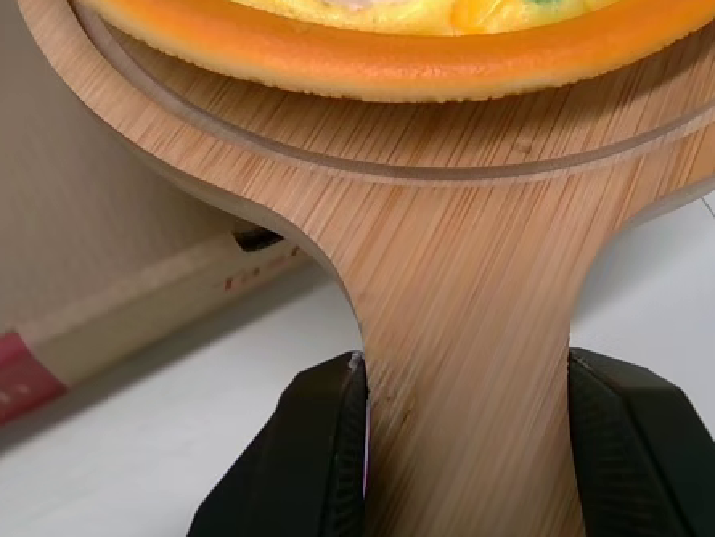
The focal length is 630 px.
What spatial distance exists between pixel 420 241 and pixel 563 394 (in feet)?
0.11

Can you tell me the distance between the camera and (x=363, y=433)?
3.39 inches

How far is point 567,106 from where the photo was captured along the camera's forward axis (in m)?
0.11

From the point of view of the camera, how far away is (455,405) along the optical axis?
9.1 centimetres

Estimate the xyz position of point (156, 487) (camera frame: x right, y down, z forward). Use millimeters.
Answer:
(-53, 58, 169)

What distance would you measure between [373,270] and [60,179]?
0.12m

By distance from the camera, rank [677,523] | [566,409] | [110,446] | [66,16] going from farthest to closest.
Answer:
[110,446]
[66,16]
[566,409]
[677,523]

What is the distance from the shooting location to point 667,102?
0.11 meters

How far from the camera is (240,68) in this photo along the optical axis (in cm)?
10.1

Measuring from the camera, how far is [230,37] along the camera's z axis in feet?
0.33

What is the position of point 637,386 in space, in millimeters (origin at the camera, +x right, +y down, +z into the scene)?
(34, 14, 73)

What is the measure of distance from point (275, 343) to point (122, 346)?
0.04 metres

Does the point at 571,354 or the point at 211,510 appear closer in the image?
the point at 211,510

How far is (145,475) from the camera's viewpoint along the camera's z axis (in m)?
0.17

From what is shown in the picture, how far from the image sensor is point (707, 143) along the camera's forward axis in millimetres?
108

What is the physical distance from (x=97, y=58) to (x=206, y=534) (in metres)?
0.10

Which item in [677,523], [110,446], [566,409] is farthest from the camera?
[110,446]

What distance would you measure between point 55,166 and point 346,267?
125 mm

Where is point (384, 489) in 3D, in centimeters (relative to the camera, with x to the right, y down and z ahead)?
(0.4, 3.1, 8.7)

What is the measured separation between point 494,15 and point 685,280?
0.15 m

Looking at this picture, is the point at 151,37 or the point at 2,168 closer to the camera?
the point at 151,37

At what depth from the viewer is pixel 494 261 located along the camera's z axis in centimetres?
10.1

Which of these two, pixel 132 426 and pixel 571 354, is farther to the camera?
pixel 132 426
